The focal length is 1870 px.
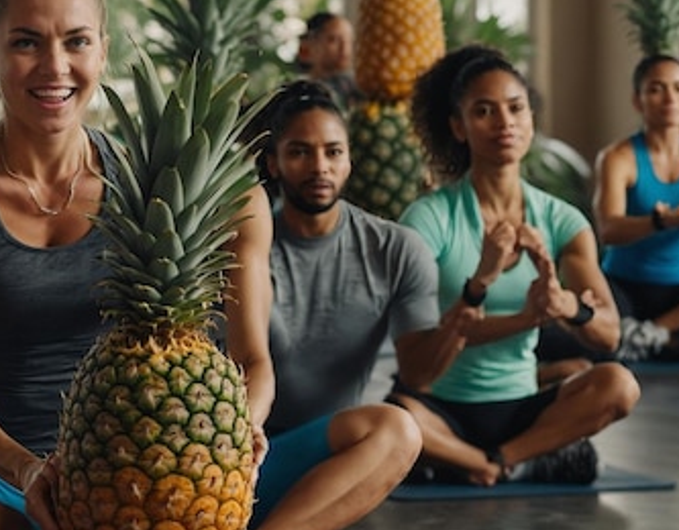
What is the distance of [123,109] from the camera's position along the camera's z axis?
9.37 feet

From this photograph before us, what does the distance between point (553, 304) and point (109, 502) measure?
6.03 feet

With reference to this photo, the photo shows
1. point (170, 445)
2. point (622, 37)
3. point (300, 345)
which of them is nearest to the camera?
point (170, 445)

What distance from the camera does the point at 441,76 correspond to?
16.5 ft

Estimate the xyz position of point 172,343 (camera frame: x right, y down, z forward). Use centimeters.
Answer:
(-26, 12, 287)

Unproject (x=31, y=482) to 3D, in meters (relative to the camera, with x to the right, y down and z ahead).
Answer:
(-0.47, 0.33, 2.85)

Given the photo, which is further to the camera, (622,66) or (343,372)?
(622,66)

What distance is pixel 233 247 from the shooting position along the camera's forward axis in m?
3.44

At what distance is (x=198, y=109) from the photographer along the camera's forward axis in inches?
113

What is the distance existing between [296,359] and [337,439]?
84 cm

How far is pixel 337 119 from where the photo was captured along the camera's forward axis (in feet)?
14.5

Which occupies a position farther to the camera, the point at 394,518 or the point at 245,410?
the point at 394,518

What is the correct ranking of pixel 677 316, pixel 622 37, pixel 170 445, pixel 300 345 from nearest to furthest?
pixel 170 445
pixel 300 345
pixel 677 316
pixel 622 37

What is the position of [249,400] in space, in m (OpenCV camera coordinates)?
(-0.15, 0.23, 3.21)

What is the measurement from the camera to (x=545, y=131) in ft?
50.9

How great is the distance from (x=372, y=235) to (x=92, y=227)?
133cm

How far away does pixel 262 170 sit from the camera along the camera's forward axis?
4670 millimetres

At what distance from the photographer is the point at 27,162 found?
3234 millimetres

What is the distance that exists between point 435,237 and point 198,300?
75.5 inches

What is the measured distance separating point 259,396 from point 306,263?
1197 mm

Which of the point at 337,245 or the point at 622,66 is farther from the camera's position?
the point at 622,66

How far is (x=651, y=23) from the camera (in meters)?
8.80

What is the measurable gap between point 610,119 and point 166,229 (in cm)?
1286
